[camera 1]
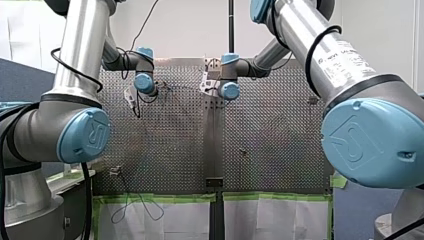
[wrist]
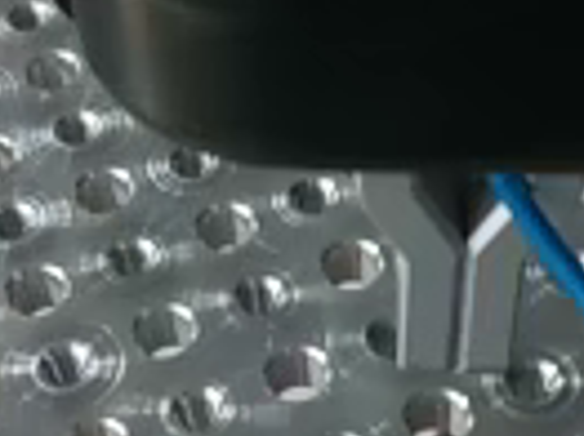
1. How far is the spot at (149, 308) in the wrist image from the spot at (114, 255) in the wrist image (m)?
0.012 metres.
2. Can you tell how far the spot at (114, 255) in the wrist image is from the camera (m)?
0.198 metres.
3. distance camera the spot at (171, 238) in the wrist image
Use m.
0.199 metres.
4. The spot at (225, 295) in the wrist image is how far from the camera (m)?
0.192 metres.
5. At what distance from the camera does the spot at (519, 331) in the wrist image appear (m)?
0.184 metres.
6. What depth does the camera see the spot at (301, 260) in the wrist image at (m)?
0.195 metres.
